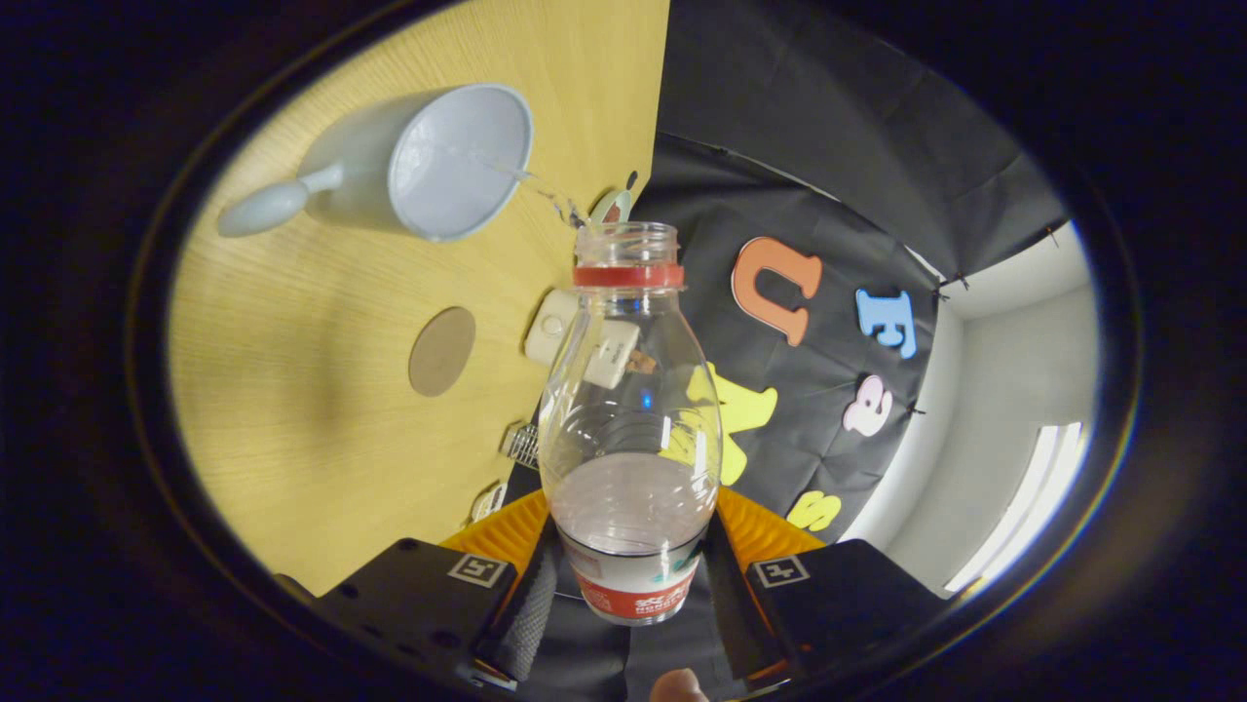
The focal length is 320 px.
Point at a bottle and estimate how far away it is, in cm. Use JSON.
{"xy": [629, 430], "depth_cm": 8.9}
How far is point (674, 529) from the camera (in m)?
0.092
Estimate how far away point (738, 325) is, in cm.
87.2
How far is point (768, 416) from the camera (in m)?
0.899
